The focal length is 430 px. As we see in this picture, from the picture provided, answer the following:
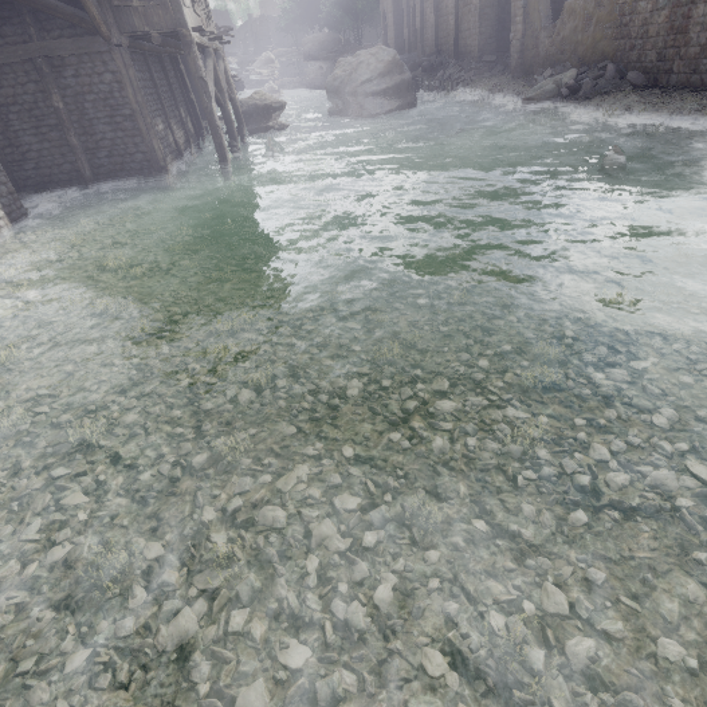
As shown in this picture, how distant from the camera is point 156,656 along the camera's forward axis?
3184 millimetres

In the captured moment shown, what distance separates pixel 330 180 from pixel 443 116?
12.3 m

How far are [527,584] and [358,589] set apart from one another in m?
1.30

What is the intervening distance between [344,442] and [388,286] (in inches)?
150

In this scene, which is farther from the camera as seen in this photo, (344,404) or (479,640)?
(344,404)

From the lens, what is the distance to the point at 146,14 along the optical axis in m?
13.6

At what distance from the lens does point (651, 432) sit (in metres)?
4.36

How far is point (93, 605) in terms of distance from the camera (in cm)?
352

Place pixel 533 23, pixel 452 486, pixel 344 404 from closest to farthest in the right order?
pixel 452 486 < pixel 344 404 < pixel 533 23

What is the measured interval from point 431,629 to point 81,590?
2.82 m

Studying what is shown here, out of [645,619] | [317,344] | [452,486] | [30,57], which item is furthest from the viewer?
[30,57]

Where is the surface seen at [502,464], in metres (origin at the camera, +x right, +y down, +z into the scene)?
(1.47, 1.09, 4.25)

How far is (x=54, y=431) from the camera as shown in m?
5.24

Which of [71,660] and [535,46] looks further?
[535,46]

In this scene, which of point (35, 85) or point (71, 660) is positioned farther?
point (35, 85)

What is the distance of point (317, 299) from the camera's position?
7537 mm

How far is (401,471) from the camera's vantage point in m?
4.28

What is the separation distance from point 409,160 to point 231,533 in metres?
15.5

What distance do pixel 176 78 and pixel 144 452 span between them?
72.2ft

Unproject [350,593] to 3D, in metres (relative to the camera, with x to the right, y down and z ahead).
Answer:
(-0.02, 1.85, 3.41)

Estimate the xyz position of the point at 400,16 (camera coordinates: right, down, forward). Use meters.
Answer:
(5.32, -37.91, 46.63)

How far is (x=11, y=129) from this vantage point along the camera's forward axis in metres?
14.5

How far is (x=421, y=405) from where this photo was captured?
506 centimetres
